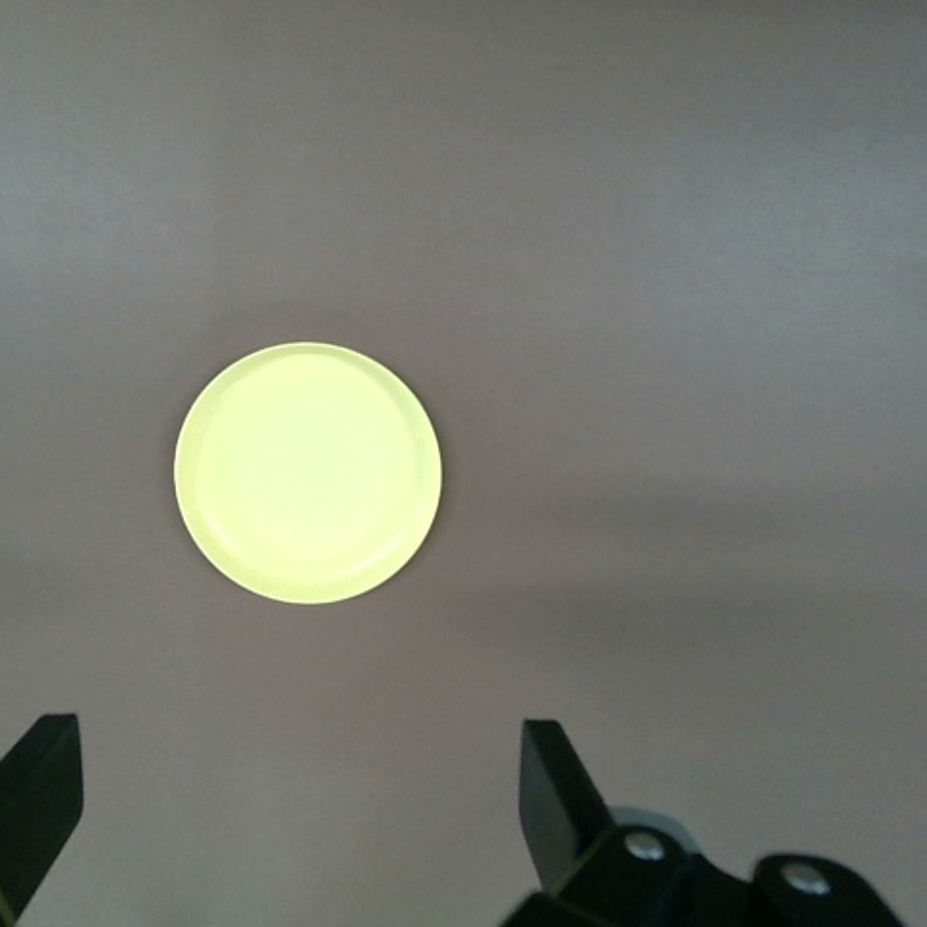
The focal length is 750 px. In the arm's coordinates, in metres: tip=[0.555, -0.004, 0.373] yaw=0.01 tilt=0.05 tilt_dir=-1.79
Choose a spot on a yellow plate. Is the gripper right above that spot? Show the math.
Yellow plate: at (308, 474)
Spot straight below the gripper: (343, 465)
Offset right in the image ≈ -0.025 m
Offset up in the image ≈ -0.006 m
Image right, in the arm's axes = (cos(yaw), sin(yaw)) = (cos(0.01), sin(0.01)) = (1.000, 0.010)
Image up, in the arm's axes = (-sin(yaw), cos(yaw)) = (-0.010, 1.000)
Move = offset right × image right + offset up × image up = -0.025 × (1.000, 0.010) + (-0.006) × (-0.010, 1.000) = (-0.025, -0.006) m
Goal = tip + move = (0.555, -0.004) + (-0.025, -0.006) = (0.530, -0.010) m
Distance to move = √((-0.025)² + (-0.006)²) = 0.026 m
Lined up (within 0.02 m)? 0.026 ≥ 0.02, so no
